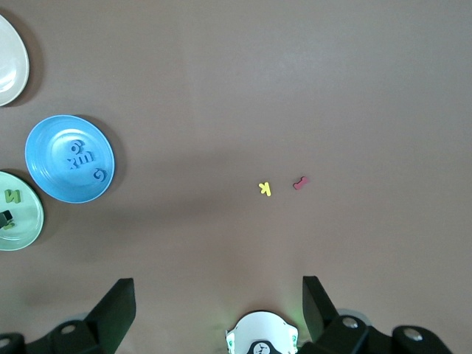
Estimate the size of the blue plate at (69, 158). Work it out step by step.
Real size ≈ 19.8 cm
Edge pixels: (36, 125), (103, 192)
Apparent size = √((103 - 36)² + (192 - 125)²) = 95 px
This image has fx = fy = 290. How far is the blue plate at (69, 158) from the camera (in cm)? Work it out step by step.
Depth = focal length × real size / apparent size = 290 × 19.8 / 95 = 60.4 cm
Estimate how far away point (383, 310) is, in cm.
73.6
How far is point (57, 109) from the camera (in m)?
0.624
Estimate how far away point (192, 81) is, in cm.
60.3
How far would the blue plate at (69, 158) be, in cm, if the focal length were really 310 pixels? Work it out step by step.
Depth = focal length × real size / apparent size = 310 × 19.8 / 95 = 64.6 cm
